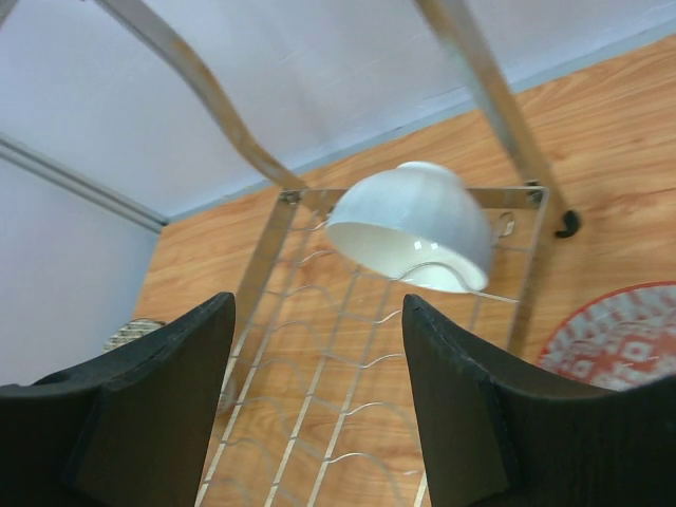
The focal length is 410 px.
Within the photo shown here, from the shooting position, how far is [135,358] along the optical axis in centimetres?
8.7

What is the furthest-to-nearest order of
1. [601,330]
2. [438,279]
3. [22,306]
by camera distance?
[22,306] → [438,279] → [601,330]

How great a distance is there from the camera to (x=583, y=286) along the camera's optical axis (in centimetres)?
29.7

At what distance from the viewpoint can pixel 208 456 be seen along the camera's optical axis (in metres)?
0.466

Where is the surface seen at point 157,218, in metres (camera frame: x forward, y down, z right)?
(0.836, -0.066, -0.361)

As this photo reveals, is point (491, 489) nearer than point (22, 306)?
Yes

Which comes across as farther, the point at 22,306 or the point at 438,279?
the point at 22,306

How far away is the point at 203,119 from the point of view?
55.8 centimetres

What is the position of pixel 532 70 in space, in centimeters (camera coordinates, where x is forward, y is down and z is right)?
(41.4, -18.4, 20.1)

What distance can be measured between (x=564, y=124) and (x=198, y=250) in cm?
55.2

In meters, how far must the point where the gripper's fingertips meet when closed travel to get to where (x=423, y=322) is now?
0.044

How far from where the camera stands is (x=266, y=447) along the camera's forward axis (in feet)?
1.379

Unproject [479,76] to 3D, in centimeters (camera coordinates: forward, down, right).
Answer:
(20.5, -8.7, 7.2)

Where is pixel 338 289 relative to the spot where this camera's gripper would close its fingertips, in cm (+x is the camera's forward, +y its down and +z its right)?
(30.1, 2.3, 1.0)

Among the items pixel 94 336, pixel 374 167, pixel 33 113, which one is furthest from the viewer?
pixel 94 336

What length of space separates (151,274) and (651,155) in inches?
29.36

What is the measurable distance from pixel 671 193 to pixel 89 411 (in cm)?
36.0

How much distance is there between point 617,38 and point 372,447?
1.404 ft

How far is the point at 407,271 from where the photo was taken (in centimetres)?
34.0

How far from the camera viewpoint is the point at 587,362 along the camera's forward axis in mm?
210

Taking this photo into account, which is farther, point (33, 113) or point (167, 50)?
point (33, 113)

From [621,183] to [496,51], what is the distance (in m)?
0.185

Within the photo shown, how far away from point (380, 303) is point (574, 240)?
0.175m

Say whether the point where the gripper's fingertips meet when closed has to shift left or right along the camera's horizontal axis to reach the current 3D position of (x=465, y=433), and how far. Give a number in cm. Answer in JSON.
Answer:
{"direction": "right", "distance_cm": 3.2}

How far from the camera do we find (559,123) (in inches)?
14.32

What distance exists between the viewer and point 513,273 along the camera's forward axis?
334mm

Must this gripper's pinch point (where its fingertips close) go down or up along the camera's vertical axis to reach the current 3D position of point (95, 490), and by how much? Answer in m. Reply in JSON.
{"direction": "down", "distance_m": 0.020}
